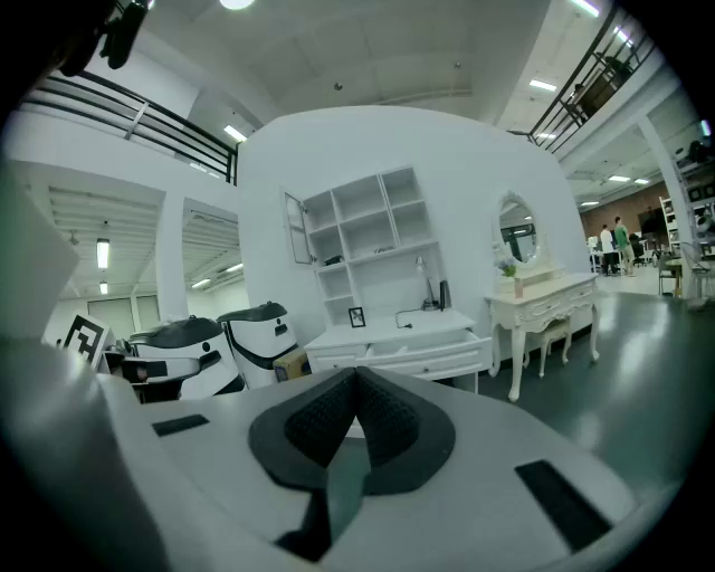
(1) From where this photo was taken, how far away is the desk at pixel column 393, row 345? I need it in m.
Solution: About 0.87 m
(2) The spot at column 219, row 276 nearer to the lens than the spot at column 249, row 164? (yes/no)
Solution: No
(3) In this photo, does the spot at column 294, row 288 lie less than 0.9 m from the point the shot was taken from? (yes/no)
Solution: No
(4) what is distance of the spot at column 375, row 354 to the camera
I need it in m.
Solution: About 0.90 m
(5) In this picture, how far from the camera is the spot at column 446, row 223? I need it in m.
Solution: About 1.27 m
